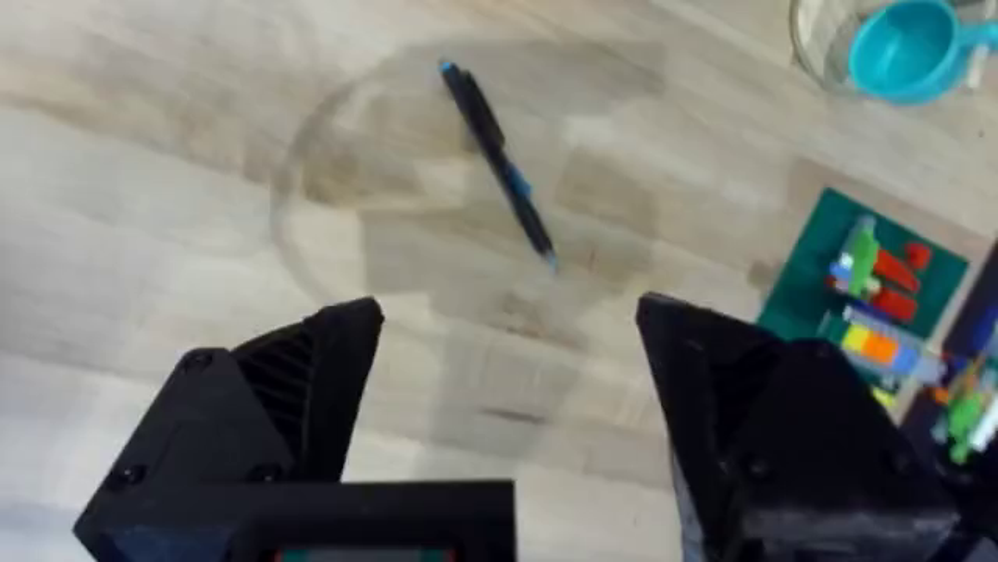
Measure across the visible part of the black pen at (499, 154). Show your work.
Real size ≈ 14.5 cm
Edge pixels: (450, 62), (558, 266)
Apparent size = √((558 − 450)² + (266 − 62)²) = 231 px
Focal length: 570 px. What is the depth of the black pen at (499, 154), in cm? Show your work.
Distance from the camera = focal length × real size / apparent size = 570 × 14.5 / 231 = 35.8 cm
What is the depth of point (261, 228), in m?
0.34
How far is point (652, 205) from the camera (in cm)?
38.9
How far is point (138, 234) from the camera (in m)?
0.32
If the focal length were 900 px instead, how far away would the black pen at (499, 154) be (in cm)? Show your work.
Distance from the camera = focal length × real size / apparent size = 900 × 14.5 / 231 = 56.5 cm
